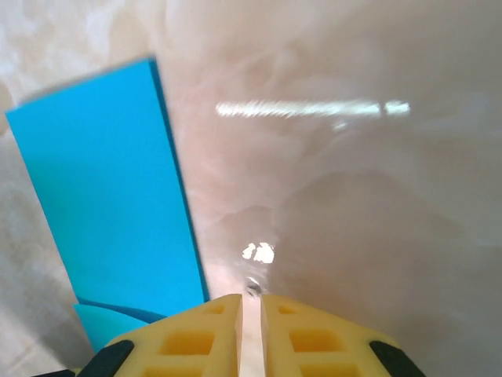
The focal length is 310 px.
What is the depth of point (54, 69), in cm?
12.4
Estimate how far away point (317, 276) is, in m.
0.089
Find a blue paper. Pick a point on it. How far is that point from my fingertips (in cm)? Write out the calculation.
Where the fingertips would meet: at (253, 308), depth ≈ 9.3 cm
Blue paper: at (95, 139), depth ≈ 12.2 cm
Ahead = object depth - fingertip depth = 12.2 - 9.3 = 2.9 cm
Right of the fingertips ≈ -6.3 cm
Down from the fingertips ≈ -5.6 cm
Straight-line distance = √(ahead² + right² + down²) = √(2.9² + (-6.3)² + (-5.6)²) = 8.9 cm
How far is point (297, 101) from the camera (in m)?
0.078
